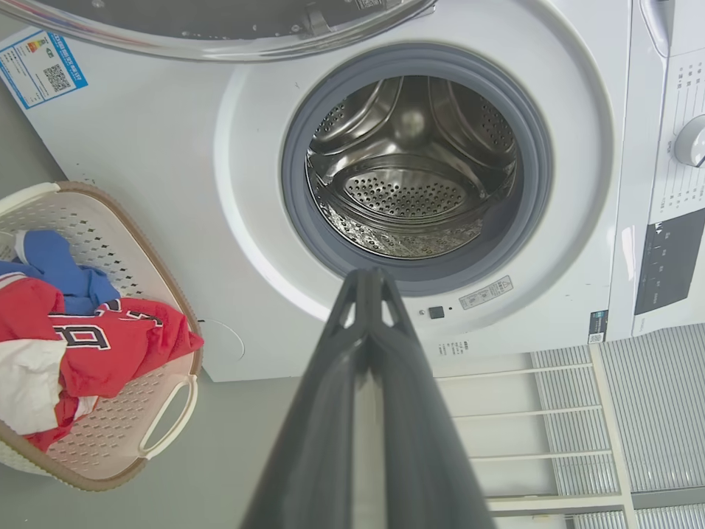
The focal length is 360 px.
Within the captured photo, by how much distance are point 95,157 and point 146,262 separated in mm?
156

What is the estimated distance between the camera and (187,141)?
45.7 centimetres

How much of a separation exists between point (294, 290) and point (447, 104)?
34.7 cm

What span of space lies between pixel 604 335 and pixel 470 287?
0.22m

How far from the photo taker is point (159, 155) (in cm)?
47.4

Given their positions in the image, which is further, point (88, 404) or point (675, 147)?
point (88, 404)

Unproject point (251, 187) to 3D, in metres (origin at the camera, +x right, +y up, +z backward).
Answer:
(-0.137, 0.104, -0.498)

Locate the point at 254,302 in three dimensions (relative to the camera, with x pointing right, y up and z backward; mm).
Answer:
(-156, -60, -591)

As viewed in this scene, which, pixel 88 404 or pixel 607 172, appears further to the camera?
pixel 88 404

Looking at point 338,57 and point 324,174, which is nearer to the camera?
point 338,57

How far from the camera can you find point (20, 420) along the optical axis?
1.240 feet

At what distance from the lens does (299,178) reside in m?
0.48

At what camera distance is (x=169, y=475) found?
0.64m

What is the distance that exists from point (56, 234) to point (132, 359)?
0.575 feet

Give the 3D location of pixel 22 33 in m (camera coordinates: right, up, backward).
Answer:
(-0.389, 0.272, -0.422)

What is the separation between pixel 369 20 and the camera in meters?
0.34

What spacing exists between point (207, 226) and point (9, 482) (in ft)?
1.23

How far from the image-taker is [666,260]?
44.7cm

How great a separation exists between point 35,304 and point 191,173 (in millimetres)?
218

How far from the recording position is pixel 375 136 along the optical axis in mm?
467

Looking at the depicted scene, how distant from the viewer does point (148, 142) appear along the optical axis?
0.47m
